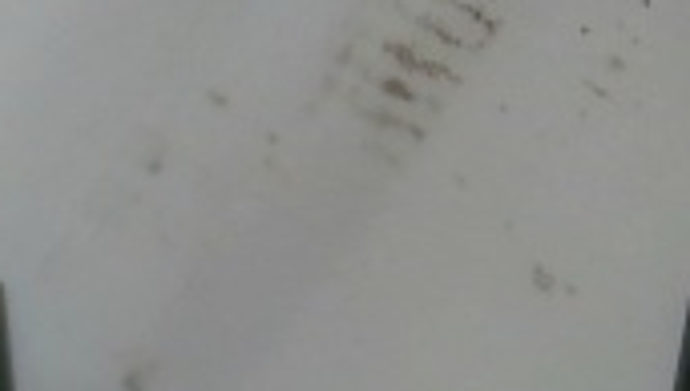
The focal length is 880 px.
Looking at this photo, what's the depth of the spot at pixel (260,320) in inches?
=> 11.7
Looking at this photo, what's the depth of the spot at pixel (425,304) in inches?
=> 11.8
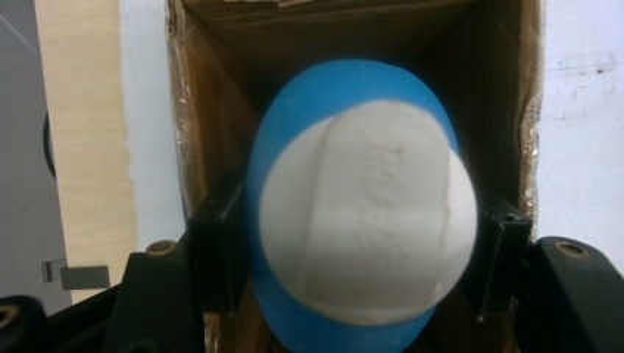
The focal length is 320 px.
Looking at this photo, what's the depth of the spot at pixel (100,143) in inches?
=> 11.3
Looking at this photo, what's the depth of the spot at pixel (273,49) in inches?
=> 5.3
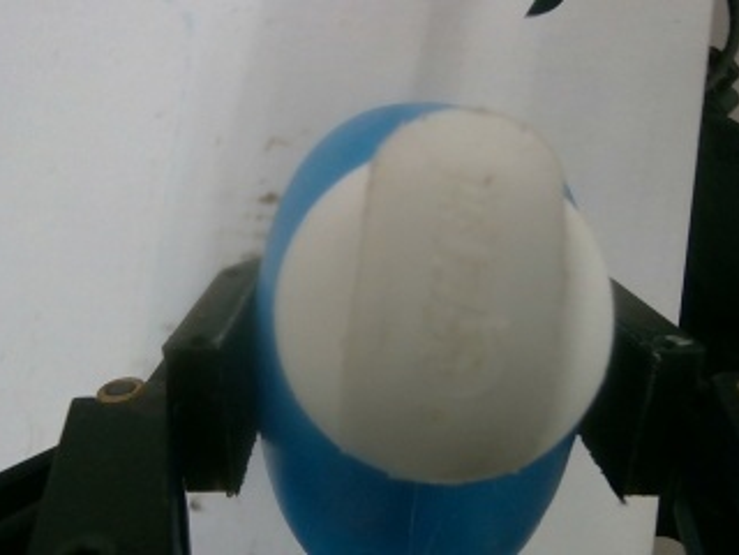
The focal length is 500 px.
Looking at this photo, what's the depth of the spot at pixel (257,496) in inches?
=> 11.1
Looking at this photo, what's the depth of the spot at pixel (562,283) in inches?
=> 2.6
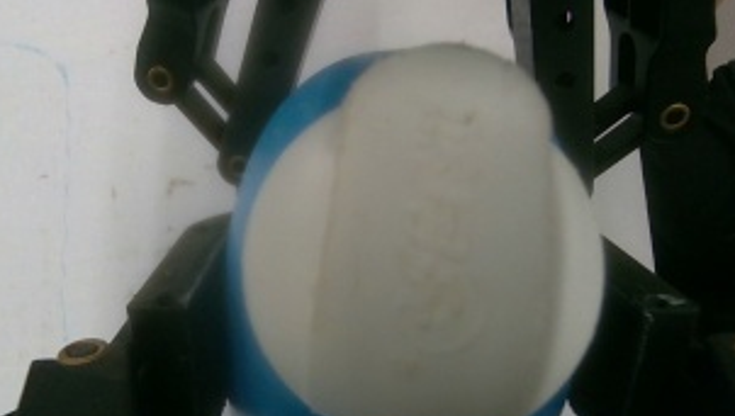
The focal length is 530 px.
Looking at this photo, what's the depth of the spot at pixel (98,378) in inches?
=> 2.5
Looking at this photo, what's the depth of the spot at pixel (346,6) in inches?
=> 11.7
